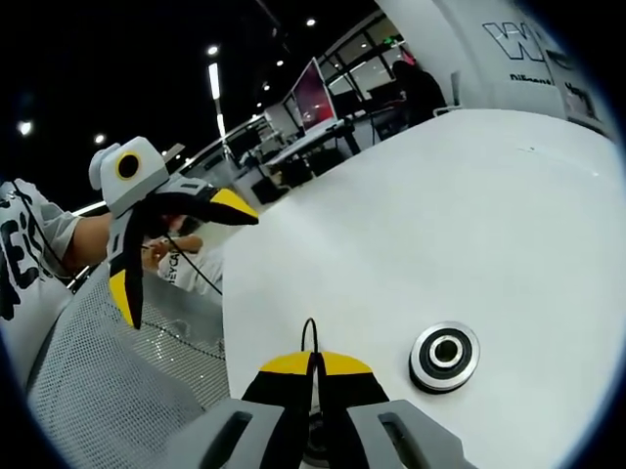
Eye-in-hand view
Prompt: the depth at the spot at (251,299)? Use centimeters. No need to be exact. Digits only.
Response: 24

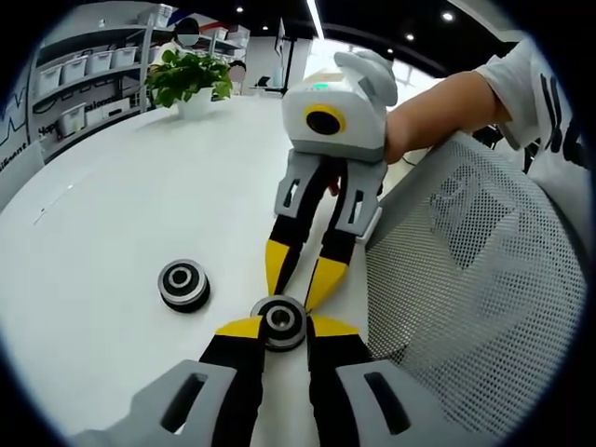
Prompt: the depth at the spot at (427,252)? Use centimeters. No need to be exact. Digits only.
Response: 17

